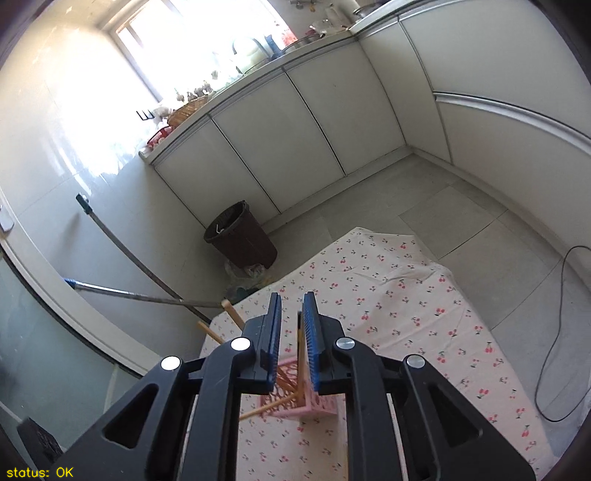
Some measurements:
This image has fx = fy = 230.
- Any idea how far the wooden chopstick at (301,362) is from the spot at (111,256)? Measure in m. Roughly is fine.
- 0.69 m.
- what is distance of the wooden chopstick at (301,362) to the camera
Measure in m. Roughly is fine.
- 0.25 m.
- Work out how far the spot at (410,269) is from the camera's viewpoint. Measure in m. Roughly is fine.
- 0.37 m.
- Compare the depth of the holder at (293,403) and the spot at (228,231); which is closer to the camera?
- The holder at (293,403).
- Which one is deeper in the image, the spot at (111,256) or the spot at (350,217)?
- The spot at (350,217).
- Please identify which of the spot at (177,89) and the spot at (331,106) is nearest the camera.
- The spot at (331,106).
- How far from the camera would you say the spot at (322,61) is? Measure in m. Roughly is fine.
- 0.79 m.
